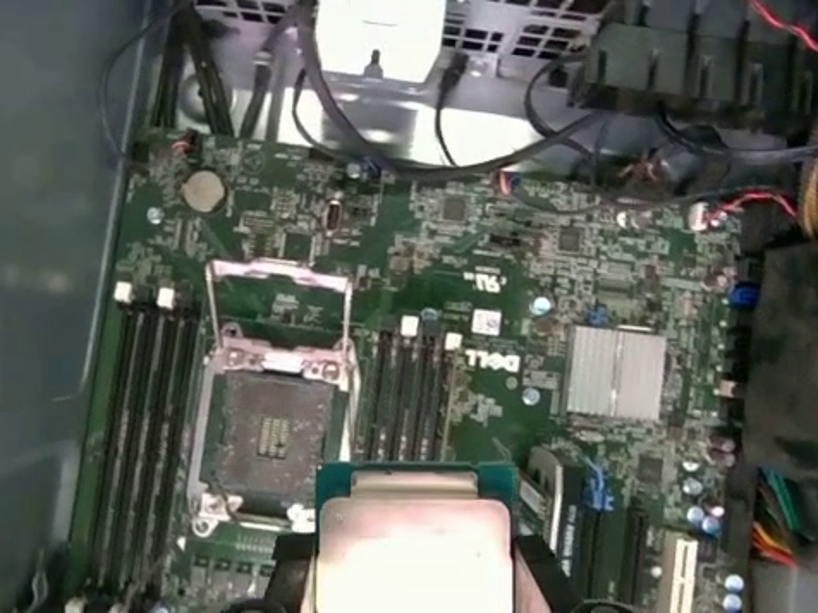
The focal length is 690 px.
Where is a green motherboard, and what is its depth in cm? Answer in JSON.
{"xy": [524, 335], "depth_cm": 33.2}
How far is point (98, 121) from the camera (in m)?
0.30
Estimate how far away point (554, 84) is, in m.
0.36
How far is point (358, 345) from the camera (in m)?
0.33
